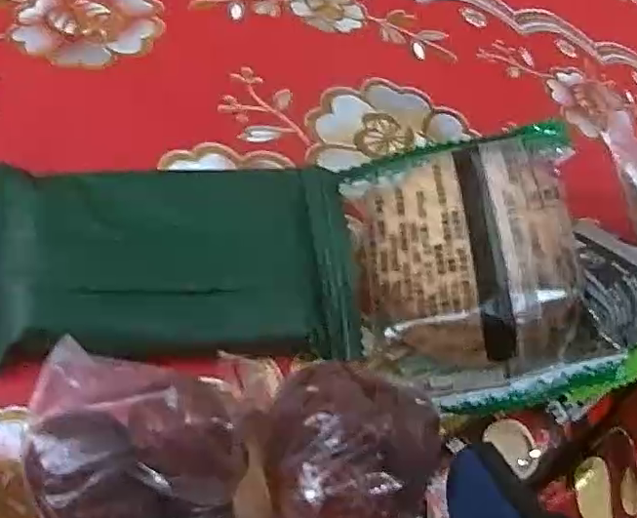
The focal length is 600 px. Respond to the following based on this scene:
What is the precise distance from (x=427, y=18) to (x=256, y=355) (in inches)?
6.15

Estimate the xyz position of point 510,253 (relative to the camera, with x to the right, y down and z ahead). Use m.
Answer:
(0.043, -0.001, 0.129)

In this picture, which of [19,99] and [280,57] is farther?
[280,57]

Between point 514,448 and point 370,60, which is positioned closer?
point 514,448

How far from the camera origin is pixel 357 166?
15.9 centimetres

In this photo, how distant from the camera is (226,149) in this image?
0.164m

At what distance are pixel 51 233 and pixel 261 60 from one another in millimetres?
93

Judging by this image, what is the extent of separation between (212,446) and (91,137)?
10.0 centimetres

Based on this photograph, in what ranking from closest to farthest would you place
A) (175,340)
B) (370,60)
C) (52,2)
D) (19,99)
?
1. (175,340)
2. (19,99)
3. (52,2)
4. (370,60)

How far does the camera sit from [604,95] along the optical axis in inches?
9.47

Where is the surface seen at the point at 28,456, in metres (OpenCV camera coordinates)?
(-0.045, 0.031, 0.083)

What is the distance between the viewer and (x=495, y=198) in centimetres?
13.7

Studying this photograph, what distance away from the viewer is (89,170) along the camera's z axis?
0.148 meters

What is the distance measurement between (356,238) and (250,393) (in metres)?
0.047

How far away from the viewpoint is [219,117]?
0.169 metres

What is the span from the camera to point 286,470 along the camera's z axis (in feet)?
0.303

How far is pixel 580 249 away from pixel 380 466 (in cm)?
8.9

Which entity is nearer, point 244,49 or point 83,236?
point 83,236

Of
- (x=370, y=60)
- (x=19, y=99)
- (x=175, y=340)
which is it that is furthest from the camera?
(x=370, y=60)

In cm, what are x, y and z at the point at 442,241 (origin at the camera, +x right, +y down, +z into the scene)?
(2.9, -0.4, 13.7)

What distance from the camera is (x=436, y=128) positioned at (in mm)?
194

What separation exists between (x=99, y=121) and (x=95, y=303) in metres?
0.060

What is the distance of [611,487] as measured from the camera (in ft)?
0.459
